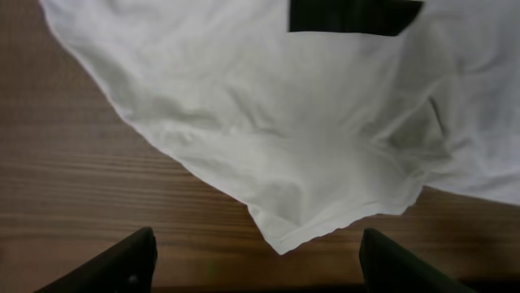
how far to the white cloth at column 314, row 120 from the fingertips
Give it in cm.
~14.2 centimetres
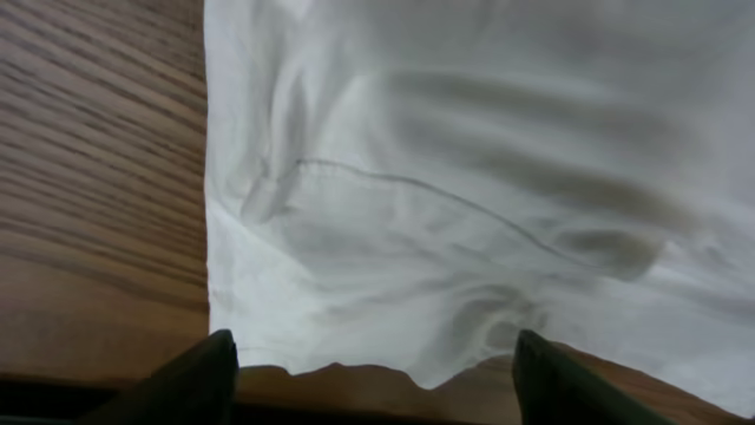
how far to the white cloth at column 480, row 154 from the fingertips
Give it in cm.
~8.8 centimetres
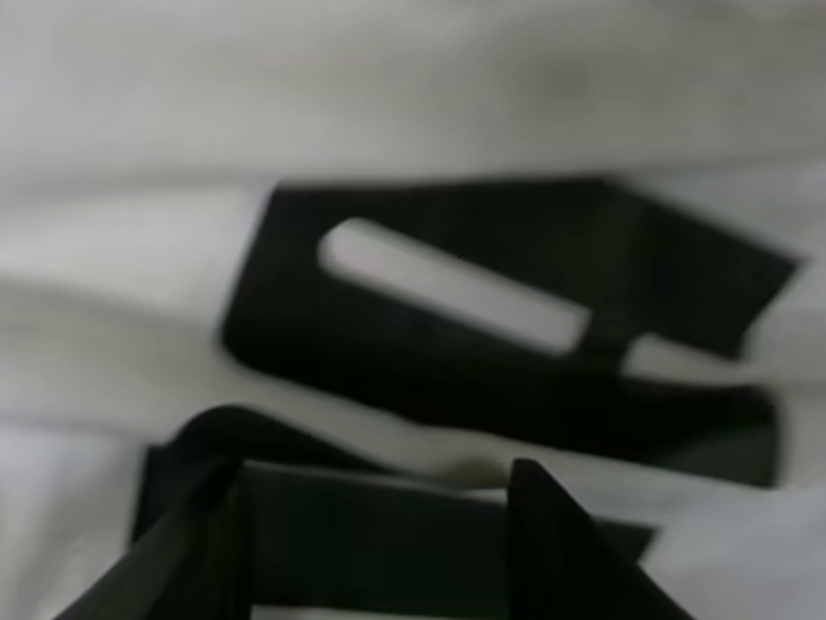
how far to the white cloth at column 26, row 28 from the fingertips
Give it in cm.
~7.4 centimetres
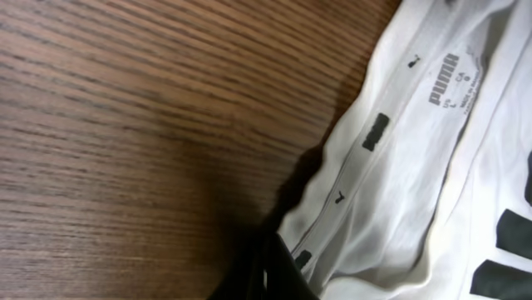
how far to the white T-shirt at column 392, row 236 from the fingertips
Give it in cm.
~5.9 centimetres
